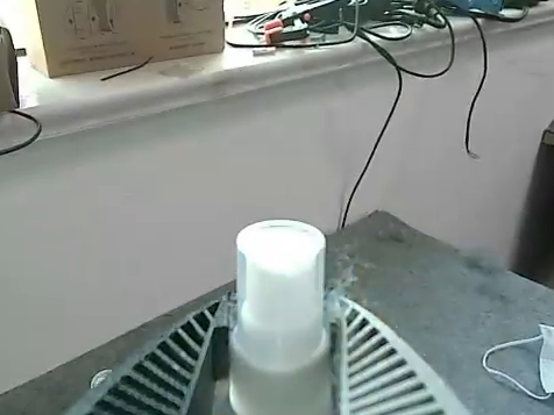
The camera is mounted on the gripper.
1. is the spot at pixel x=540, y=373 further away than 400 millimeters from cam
Yes.
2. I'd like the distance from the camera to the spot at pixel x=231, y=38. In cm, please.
59.9 centimeters.
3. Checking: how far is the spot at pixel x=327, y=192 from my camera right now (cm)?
71.1 centimeters.
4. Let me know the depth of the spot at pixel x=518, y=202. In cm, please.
110.8 centimeters.
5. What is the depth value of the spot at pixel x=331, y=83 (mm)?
643 millimeters.
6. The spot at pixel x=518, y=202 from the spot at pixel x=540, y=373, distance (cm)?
65.8 centimeters.
